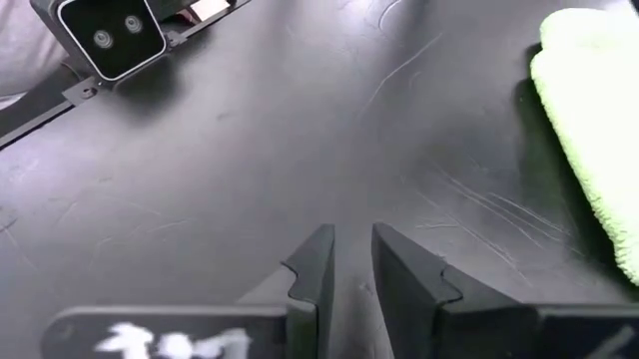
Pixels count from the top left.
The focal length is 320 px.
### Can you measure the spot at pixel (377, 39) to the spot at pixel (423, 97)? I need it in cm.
They're about 5.6 cm apart.

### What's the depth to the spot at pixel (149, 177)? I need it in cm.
Maybe 15.4 cm.

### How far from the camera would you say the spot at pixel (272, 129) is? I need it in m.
The spot at pixel (272, 129) sits about 0.169 m away.

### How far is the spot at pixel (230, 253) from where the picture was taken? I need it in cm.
It's about 13.4 cm away.

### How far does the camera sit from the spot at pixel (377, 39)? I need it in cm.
I'd estimate 20.7 cm.

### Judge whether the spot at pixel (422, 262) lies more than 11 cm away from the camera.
No.

